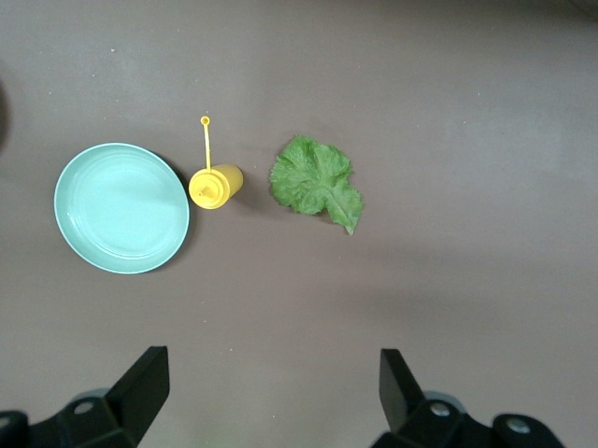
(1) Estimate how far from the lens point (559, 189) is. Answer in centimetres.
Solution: 56.1 centimetres
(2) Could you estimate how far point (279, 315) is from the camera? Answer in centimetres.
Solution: 60.1 centimetres
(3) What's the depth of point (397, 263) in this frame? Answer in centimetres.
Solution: 58.5 centimetres
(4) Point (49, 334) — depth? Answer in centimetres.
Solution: 60.1 centimetres
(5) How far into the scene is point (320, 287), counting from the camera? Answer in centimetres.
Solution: 59.2 centimetres
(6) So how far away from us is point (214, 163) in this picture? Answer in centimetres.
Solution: 55.1 centimetres
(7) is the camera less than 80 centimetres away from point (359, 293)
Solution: yes
